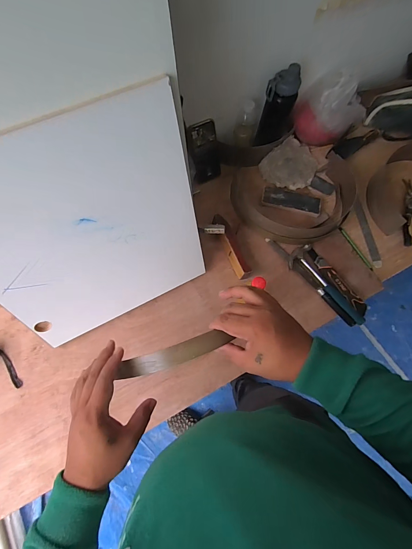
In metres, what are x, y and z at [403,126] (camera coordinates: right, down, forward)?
(0.672, -0.504, 1.024)

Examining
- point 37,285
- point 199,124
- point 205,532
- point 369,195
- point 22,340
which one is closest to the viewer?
point 205,532

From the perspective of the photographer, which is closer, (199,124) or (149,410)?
(149,410)

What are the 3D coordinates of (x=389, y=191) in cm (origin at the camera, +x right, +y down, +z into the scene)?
(57.1, -25.9, 92.7)

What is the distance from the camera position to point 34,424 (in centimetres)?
65.3

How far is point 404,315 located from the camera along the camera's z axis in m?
1.45

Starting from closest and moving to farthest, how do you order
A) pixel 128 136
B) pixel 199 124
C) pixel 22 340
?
pixel 128 136 → pixel 22 340 → pixel 199 124

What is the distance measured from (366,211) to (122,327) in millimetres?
836

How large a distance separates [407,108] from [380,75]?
6.37 inches

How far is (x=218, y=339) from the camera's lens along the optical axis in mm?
379

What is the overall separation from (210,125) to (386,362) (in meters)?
1.28

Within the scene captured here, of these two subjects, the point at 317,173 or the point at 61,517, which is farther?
the point at 317,173

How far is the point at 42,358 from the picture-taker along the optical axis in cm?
69.8

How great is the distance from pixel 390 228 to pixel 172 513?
95.3cm

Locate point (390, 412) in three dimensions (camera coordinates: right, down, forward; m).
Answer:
(0.185, 0.138, 0.288)

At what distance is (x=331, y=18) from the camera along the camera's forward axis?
71.5cm

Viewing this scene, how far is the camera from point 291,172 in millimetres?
942

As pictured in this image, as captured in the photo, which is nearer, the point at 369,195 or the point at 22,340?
the point at 22,340

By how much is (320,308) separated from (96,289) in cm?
59.2

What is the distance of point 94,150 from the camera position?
50.9cm

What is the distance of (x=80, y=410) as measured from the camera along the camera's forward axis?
1.086 ft

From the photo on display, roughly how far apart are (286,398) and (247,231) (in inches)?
18.93

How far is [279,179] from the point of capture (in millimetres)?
931
